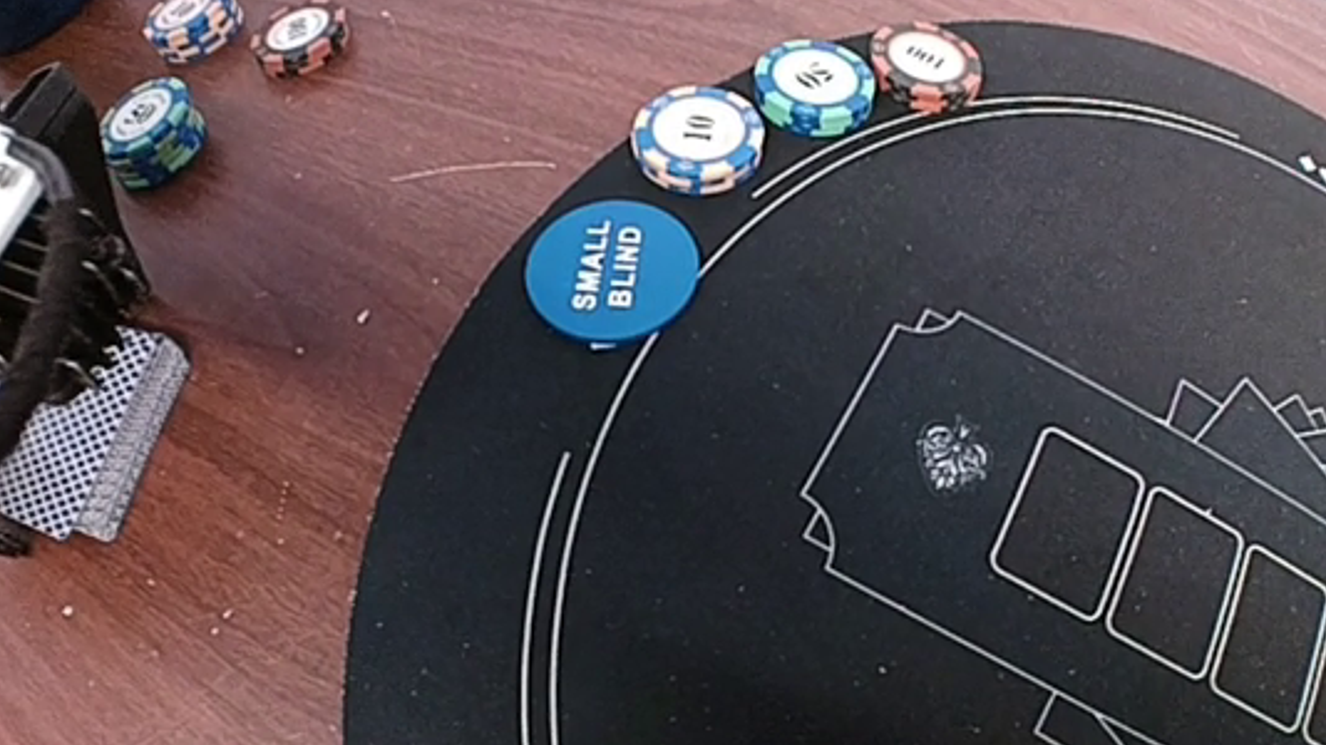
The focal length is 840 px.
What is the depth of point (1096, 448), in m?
0.213
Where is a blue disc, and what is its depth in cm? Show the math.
Pixel: (612, 271)
Edges: (537, 310), (688, 234)
Size in the image = sqrt((688 - 537)**2 + (310 - 234)**2) = 169 px
Physical size ~ 4.8 cm
Depth = focal length * physical size / size in the image = 840 * 4.8 / 169 = 23.9 cm
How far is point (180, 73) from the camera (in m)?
0.289
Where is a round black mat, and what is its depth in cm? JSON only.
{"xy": [751, 704], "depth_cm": 18.7}
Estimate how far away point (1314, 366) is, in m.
0.224
